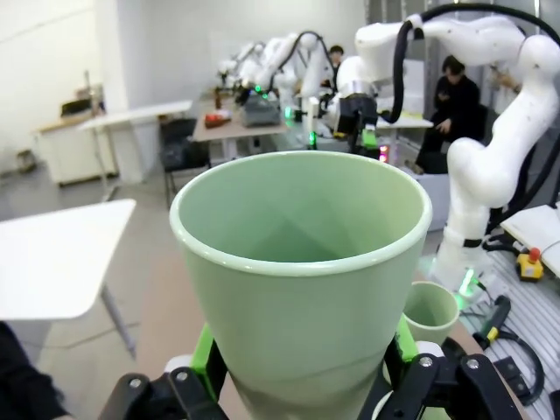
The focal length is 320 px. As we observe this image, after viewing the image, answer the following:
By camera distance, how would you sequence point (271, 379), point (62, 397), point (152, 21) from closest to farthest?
point (271, 379), point (62, 397), point (152, 21)

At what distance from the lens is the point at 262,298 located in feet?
0.232

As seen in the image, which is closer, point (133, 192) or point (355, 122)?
point (355, 122)

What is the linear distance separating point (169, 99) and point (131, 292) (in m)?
3.515

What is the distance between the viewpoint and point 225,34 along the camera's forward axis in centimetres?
417.6

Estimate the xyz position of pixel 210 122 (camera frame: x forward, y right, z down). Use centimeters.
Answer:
(192.6, -43.6, -58.9)

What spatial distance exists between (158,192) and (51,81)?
2.674 metres

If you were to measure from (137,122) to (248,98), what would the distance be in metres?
1.851

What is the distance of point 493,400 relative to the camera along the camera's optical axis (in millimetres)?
68

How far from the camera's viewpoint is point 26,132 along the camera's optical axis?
12.205ft

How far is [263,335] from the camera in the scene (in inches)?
3.08

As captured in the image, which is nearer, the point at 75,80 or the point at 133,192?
the point at 133,192

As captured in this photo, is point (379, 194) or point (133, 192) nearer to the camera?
point (379, 194)

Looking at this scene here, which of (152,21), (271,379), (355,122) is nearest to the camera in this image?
(271,379)

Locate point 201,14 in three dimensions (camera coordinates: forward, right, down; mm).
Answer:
(3949, -1146, -2955)

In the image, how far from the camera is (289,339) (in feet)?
0.254

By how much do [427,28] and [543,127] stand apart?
0.353 metres

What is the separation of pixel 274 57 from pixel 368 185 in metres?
1.942

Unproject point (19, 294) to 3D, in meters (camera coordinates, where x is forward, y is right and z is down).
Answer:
(0.614, -0.678, 0.206)

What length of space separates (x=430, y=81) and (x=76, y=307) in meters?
4.190

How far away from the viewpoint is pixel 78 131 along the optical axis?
3177 mm

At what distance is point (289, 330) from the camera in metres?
0.075

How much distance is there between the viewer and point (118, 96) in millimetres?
2961
